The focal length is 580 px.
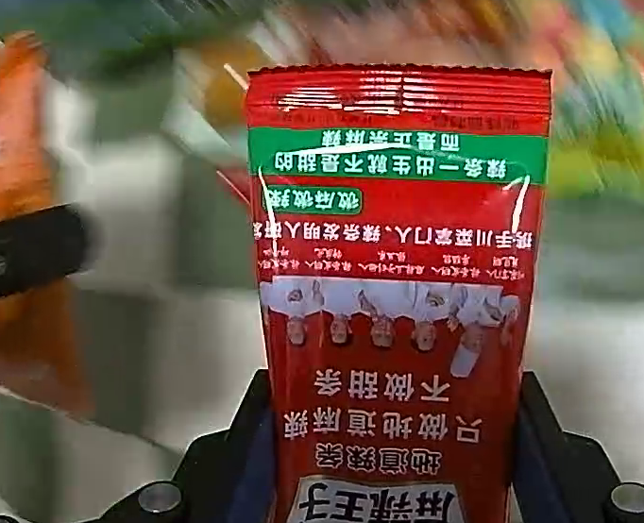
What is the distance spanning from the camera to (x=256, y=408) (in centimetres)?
10.5

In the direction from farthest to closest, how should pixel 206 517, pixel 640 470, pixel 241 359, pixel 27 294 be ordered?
pixel 241 359, pixel 640 470, pixel 27 294, pixel 206 517

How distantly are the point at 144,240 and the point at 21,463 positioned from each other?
15.9 cm

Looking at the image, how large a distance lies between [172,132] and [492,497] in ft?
0.779

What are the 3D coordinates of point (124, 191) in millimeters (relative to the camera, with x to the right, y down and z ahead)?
(-104, -35, 293)

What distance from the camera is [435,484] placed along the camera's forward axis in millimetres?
98

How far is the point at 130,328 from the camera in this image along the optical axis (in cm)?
27.7

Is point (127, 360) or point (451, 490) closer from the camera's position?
point (451, 490)

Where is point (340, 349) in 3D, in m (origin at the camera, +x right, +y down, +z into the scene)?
(0.003, 0.015, 0.101)

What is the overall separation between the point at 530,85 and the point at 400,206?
0.097 feet

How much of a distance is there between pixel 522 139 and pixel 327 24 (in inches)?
6.65

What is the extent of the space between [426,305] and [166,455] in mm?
199

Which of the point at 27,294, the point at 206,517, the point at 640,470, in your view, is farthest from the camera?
the point at 640,470

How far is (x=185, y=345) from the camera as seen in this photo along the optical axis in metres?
0.260

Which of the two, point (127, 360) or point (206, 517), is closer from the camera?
point (206, 517)

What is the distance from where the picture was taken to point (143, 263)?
0.280 metres

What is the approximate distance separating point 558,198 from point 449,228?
102 millimetres

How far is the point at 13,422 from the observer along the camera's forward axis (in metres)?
0.307

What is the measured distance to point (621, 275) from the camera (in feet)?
0.543

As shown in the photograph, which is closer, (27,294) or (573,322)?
(27,294)

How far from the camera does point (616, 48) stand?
0.563ft

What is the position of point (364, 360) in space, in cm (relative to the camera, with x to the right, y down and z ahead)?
(0.7, 1.7, 10.0)

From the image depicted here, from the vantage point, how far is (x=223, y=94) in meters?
0.263
